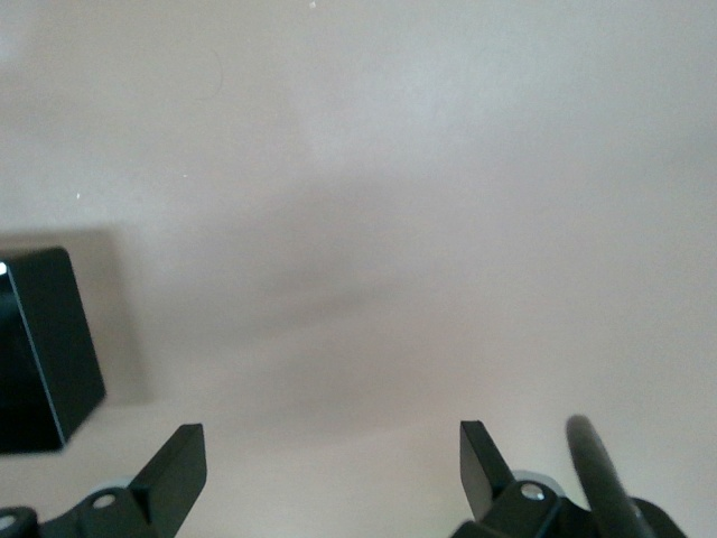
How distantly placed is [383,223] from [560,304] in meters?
0.248

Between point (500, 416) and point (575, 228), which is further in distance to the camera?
point (500, 416)

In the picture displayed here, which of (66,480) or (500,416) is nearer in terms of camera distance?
(500,416)

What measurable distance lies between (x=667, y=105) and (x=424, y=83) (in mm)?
272

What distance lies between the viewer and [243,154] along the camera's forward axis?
51.3 cm

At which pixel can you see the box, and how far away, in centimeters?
(39, 348), 48.1 centimeters

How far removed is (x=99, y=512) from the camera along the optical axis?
99 mm

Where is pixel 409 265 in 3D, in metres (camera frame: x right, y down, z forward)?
(0.060, -0.007, 0.543)

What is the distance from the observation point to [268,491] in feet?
2.141

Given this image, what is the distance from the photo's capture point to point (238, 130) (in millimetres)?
505

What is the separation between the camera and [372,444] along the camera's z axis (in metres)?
0.621

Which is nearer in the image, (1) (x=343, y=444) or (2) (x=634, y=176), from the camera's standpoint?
(2) (x=634, y=176)

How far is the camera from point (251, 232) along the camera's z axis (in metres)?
0.540

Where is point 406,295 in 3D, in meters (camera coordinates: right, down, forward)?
(0.057, 0.031, 0.555)

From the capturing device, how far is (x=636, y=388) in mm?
579

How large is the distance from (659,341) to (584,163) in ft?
0.850

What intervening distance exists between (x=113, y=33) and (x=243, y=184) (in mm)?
215

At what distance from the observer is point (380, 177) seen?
0.514 meters
